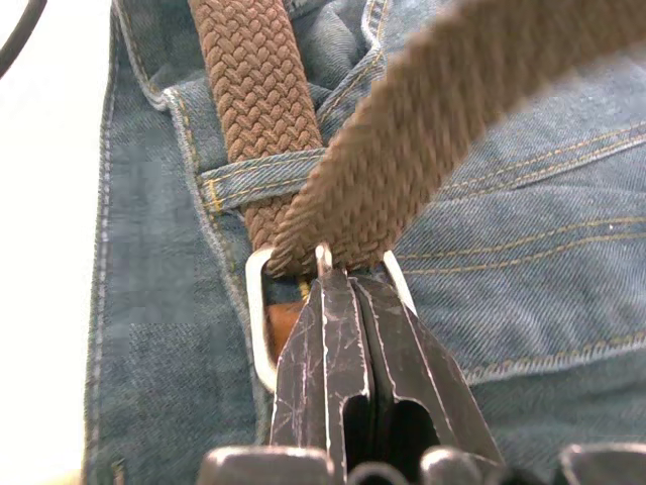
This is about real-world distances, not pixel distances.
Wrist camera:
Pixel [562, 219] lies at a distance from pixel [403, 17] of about 4.2 in.
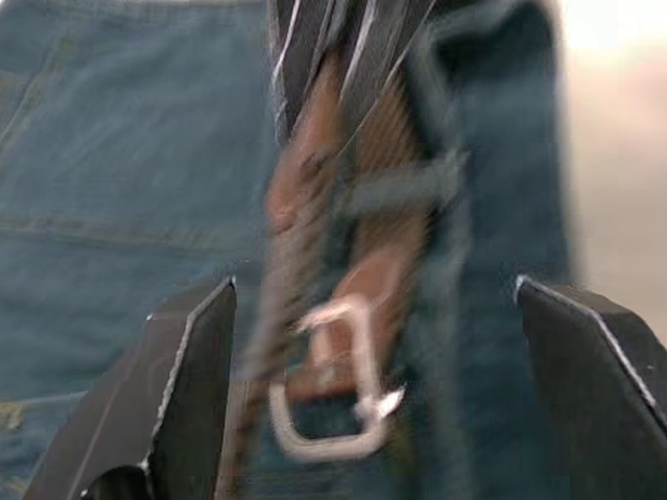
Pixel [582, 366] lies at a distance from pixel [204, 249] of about 6.5 in.
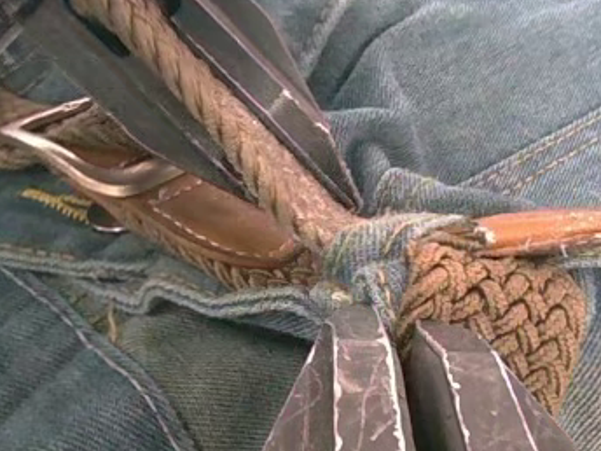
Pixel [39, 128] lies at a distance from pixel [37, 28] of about 1.3 in.
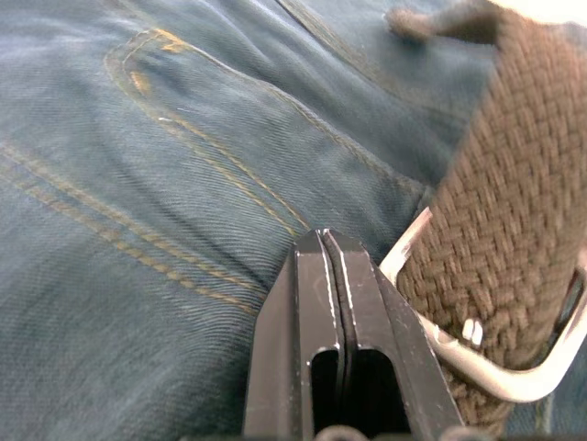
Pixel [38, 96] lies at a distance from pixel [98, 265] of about 2.5 in.
